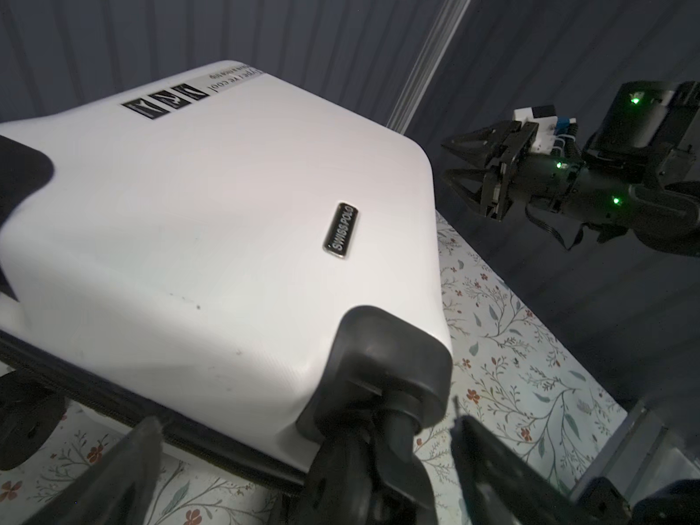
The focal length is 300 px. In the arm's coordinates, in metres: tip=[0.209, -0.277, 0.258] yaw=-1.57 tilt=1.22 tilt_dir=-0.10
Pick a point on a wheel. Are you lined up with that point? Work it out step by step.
Wheel: pixel (362, 449)
Going straight down, the gripper lands at: (230, 515)
Error right in the picture ≈ 0.037 m
Error up in the picture ≈ 0.007 m
Picture right, in the arm's axes = (cos(yaw), sin(yaw)) = (cos(-1.57), sin(-1.57)) = (0.001, -1.000)
Picture up, in the arm's axes = (-sin(yaw), cos(yaw)) = (1.000, 0.001)
Move = error right * picture right + error up * picture up = 0.037 * (0.001, -1.000) + 0.007 * (1.000, 0.001) = (0.007, -0.037) m
Goal = tip + move = (0.209, -0.277) + (0.007, -0.037) = (0.216, -0.314) m
Length of the move = sqrt(0.007^2 + (-0.037)^2) = 0.038 m
Lined up (within 0.02 m)? 0.038 >= 0.02, so no
